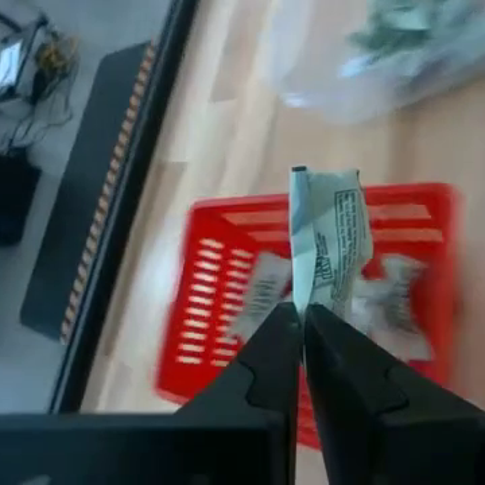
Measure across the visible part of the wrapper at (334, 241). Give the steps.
Real size ≈ 2.3 cm
Opposite edges: (290, 241), (371, 241)
Size in the image = 371 - 290 = 81 px
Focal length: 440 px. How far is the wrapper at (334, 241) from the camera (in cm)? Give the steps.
Distance from the camera = focal length × real size / size in the image = 440 × 2.3 / 81 = 12.5 cm
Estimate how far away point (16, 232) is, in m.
2.184
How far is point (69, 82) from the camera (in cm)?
238.4
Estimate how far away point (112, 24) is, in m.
2.281
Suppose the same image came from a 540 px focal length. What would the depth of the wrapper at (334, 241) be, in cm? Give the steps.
Distance from the camera = focal length × real size / size in the image = 540 × 2.3 / 81 = 15.3 cm
